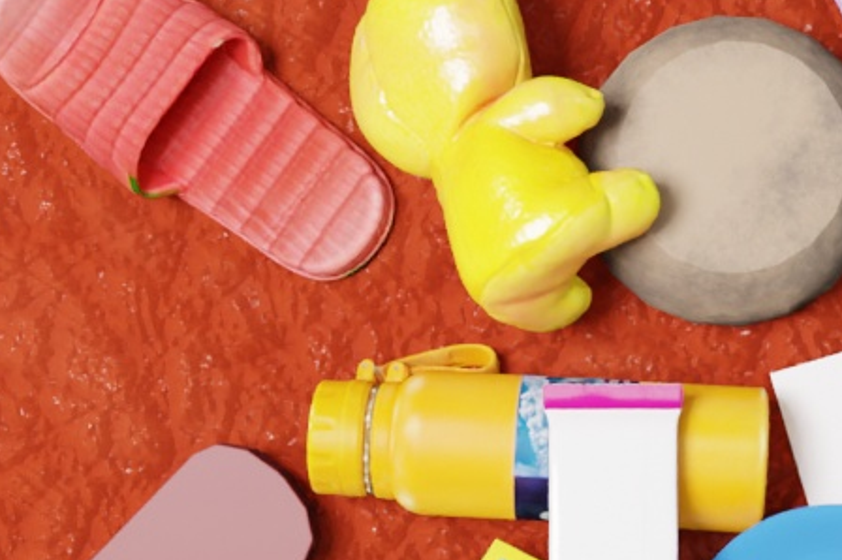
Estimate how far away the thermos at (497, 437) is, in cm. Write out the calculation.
Edge pixels: (308, 422), (768, 448)
Physical size across the view: about 24.0 cm
Apparent size = sqrt((768 - 308)^2 + (448 - 422)^2) = 461 px
Focal length: about 1720 px
Depth = focal length * physical size / apparent size = 1720 * 24.0 / 461 = 89.5 cm
